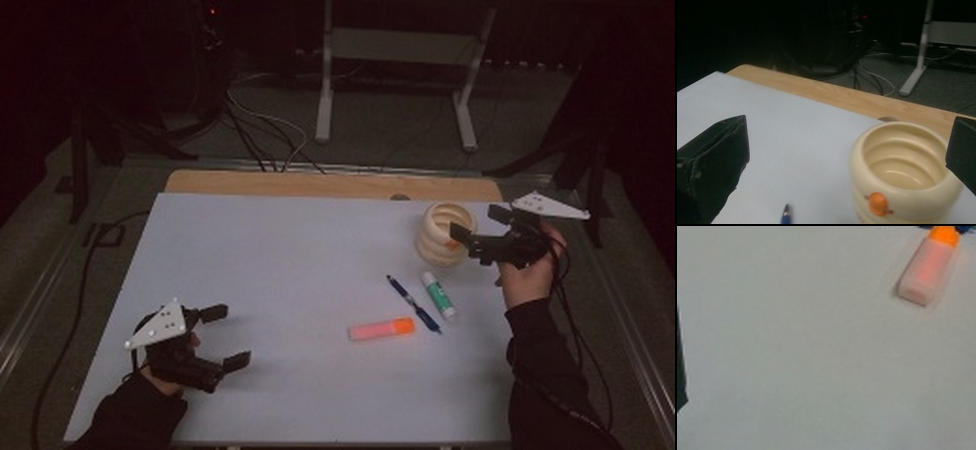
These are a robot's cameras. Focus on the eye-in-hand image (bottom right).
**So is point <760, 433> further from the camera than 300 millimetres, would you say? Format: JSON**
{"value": false}

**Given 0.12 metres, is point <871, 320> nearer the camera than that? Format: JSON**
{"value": false}

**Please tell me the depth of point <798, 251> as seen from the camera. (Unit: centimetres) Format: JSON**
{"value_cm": 31.6}

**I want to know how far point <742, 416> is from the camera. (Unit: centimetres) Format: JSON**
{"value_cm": 19.5}

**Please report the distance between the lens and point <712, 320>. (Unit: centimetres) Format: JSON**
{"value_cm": 24.1}

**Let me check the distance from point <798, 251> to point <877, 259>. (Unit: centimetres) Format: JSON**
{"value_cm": 6.3}

